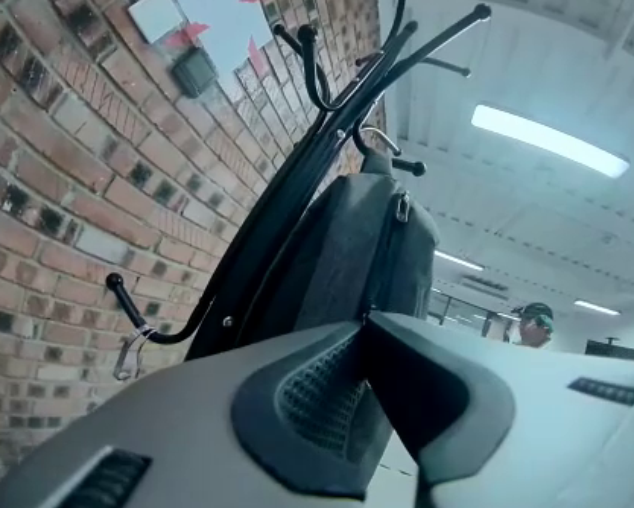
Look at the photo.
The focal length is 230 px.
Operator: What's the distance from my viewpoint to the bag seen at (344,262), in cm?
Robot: 14
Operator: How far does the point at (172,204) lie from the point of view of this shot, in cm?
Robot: 54
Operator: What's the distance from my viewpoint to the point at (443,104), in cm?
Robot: 148
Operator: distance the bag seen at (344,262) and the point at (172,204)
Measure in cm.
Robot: 57
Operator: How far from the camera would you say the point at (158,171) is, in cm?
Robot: 47
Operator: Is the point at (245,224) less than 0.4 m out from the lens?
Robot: Yes.
